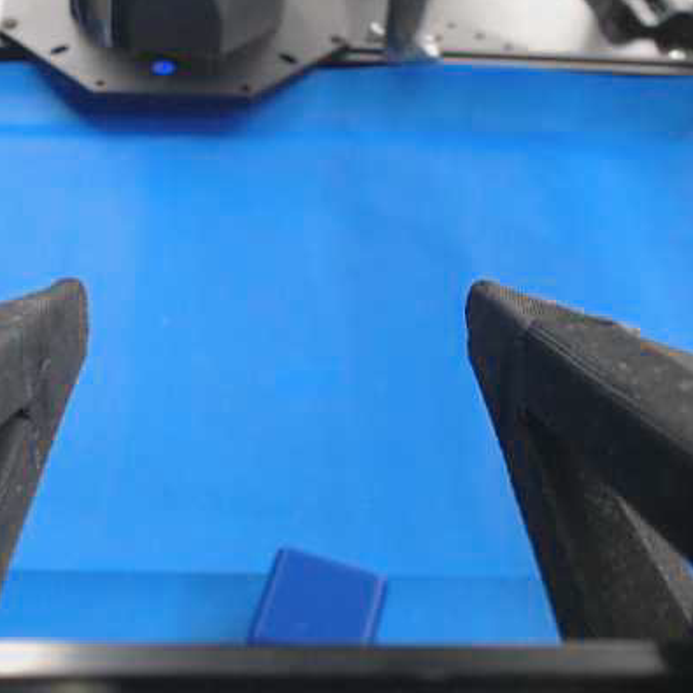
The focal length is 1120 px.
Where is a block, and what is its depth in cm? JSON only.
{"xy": [320, 600], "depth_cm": 37.7}
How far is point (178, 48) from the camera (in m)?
0.61
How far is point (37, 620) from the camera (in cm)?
40.0
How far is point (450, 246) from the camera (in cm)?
55.6
